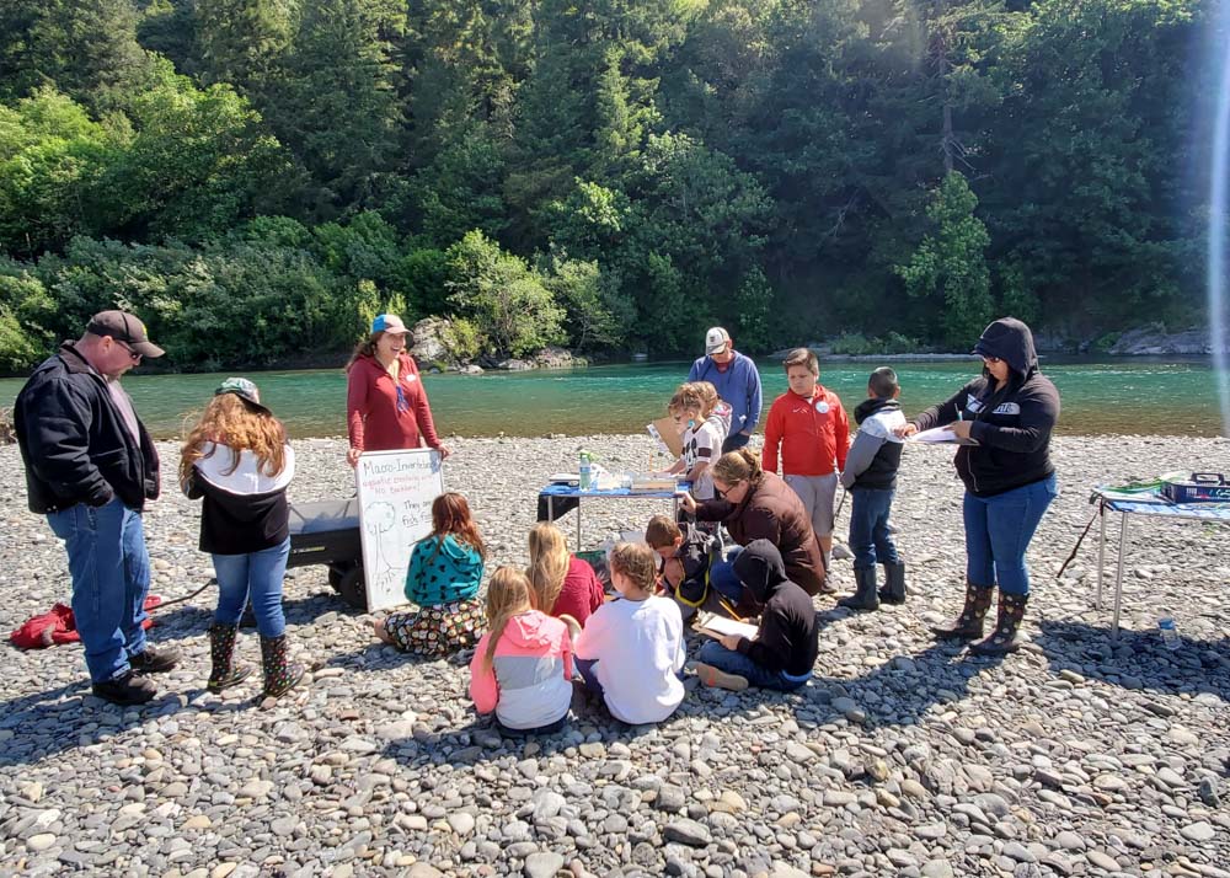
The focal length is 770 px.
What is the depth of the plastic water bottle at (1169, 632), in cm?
517.2
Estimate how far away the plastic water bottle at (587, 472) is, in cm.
617.2
